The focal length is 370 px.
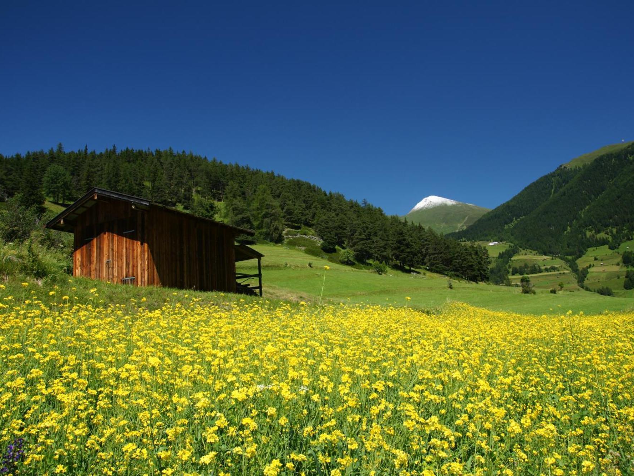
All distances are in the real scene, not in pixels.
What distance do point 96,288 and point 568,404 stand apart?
45.5ft

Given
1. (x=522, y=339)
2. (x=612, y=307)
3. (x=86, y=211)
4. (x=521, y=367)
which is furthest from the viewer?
(x=612, y=307)

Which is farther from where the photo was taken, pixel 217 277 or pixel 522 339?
pixel 217 277

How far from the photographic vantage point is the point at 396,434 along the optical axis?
12.5 feet

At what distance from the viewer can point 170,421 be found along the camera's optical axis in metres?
3.69

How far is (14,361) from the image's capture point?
4.82 m

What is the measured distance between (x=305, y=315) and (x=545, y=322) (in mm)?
7966

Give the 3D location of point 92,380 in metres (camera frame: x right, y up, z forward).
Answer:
(-3.00, -1.91, 4.86)

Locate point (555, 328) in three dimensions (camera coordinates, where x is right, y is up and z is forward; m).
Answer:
(6.77, -2.57, 10.62)

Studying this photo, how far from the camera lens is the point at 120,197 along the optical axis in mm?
17216

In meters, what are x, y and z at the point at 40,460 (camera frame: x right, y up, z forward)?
(-2.13, -1.72, 2.79)

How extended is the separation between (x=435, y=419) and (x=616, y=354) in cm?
662

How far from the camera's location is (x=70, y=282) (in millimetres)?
13182

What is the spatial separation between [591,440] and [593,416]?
1279 millimetres

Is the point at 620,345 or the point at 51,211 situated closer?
the point at 620,345

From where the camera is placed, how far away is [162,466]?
309 cm

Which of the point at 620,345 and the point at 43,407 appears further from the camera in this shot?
the point at 620,345

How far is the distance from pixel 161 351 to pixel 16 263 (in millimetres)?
10465

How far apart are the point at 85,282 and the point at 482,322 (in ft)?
48.7

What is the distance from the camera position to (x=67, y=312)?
7.92 m

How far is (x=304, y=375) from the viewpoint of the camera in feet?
13.2

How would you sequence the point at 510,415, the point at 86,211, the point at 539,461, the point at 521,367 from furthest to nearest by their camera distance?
the point at 86,211 > the point at 521,367 > the point at 510,415 > the point at 539,461

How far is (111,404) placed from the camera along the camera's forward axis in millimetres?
4092
